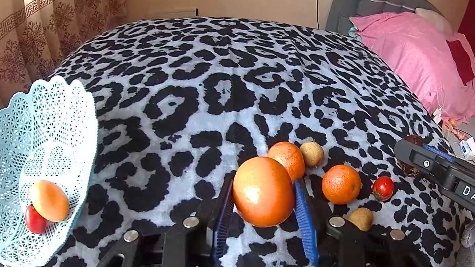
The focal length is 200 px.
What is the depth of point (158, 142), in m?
0.195
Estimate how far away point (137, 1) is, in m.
1.082
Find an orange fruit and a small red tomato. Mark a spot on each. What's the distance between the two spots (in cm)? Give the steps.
Orange fruit: pixel (263, 193), depth ≈ 10.3 cm
Small red tomato: pixel (383, 187), depth ≈ 18.7 cm
Difference in the image plane ≈ 13.2 cm
Depth difference = 18.7 - 10.3 = 8.4 cm
Distance = sqrt(difference in the image plane^2 + depth difference^2) = sqrt(13.2^2 + 8.4^2) = 15.6 cm
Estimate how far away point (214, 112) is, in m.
0.235
